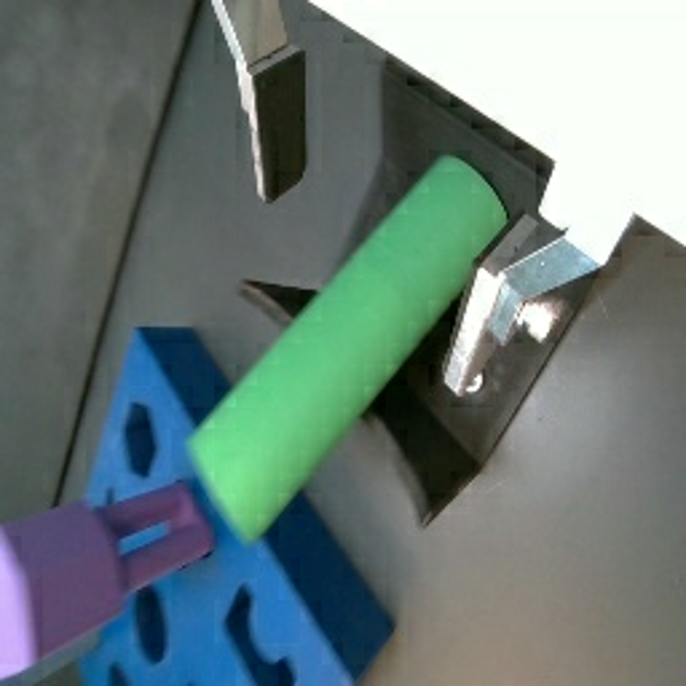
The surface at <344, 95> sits 261 millimeters from the camera.
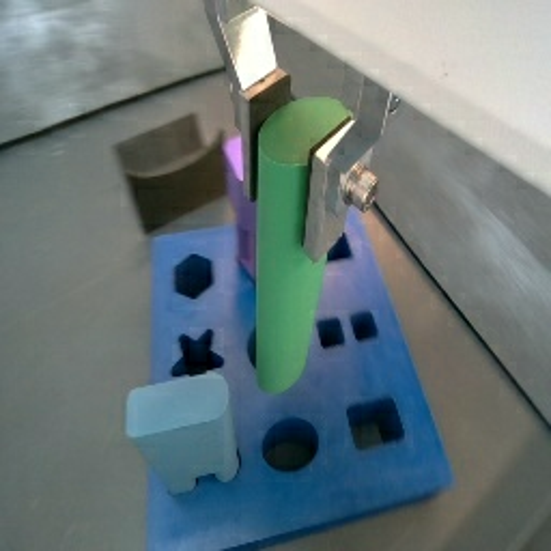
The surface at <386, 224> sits 444 millimeters from the camera.
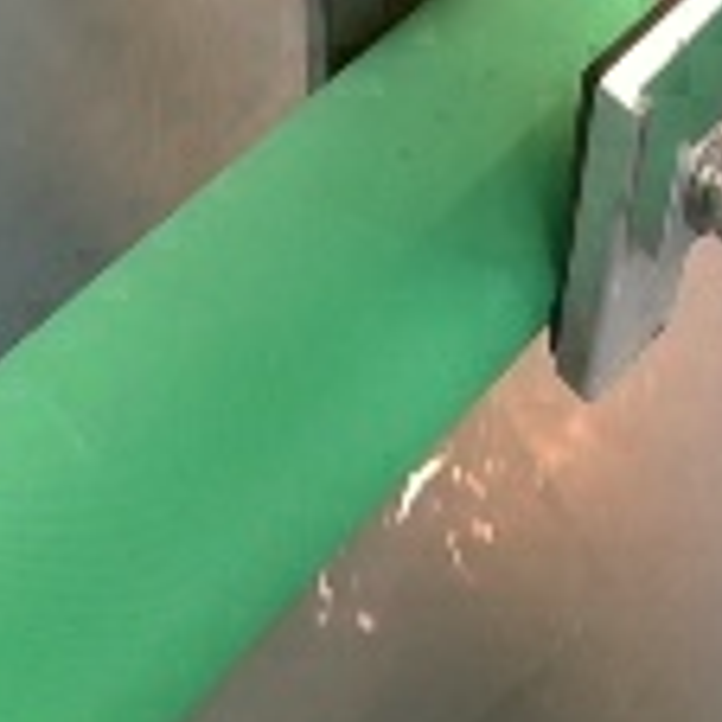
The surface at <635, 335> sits 143 millimeters from the camera.
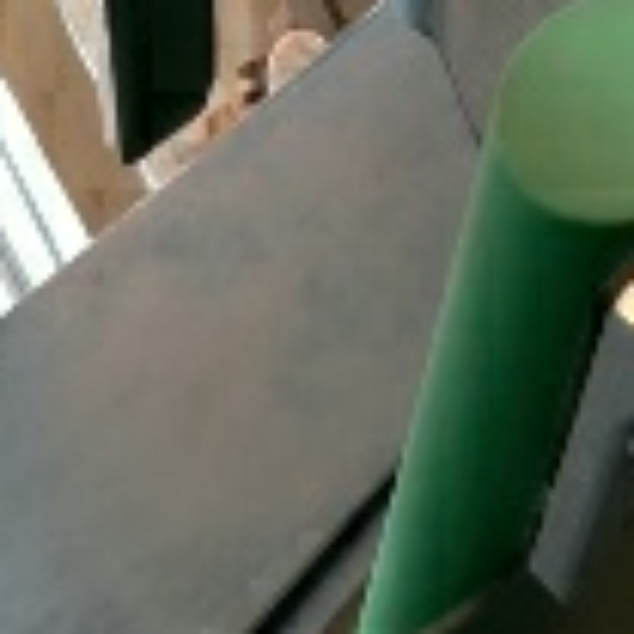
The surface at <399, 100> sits 600 millimeters from the camera.
